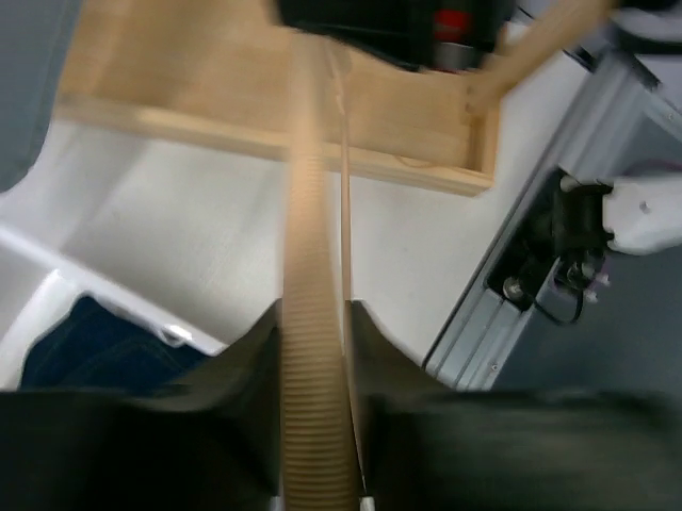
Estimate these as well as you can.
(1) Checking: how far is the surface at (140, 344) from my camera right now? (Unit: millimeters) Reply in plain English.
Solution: In this image, the depth of the surface at (140, 344) is roughly 372 millimeters.
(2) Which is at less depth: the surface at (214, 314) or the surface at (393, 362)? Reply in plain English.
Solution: The nearer to the camera, of the surface at (214, 314) and the surface at (393, 362), is the surface at (393, 362).
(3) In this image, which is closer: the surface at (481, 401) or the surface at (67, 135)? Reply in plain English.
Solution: Depth-wise, of the surface at (481, 401) and the surface at (67, 135), the nearer is the surface at (481, 401).
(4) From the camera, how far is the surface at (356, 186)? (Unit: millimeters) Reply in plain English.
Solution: Seen from the camera, the surface at (356, 186) lies at a depth of 526 millimeters.
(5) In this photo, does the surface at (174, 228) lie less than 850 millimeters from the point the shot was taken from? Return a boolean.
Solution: True
